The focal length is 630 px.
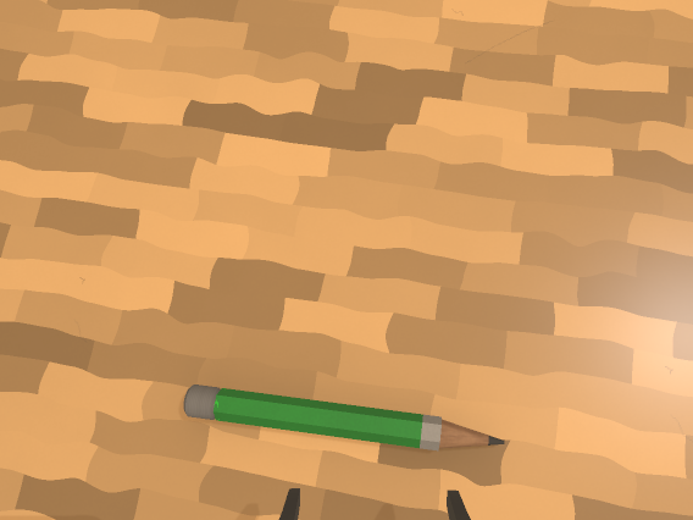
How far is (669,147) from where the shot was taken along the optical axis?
0.669 feet

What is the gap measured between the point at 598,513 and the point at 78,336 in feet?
0.554

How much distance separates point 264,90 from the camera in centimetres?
22.5

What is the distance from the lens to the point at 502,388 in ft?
0.616

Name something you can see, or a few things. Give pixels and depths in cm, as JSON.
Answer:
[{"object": "pencil", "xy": [331, 419], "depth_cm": 18.2}]

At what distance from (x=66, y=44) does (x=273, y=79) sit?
0.081m

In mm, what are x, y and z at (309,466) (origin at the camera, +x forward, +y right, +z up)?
(187, -11, -62)

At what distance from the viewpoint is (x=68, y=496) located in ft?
0.632

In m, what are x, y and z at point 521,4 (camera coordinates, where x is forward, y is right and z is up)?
(0.224, 0.063, 0.092)

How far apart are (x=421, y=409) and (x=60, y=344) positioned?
118mm

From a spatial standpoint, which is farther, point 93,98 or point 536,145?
point 93,98

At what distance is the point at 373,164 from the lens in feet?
0.698

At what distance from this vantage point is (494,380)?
0.189m

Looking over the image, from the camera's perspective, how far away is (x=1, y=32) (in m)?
0.243

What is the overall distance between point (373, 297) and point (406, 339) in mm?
17

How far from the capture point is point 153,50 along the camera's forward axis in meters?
0.234
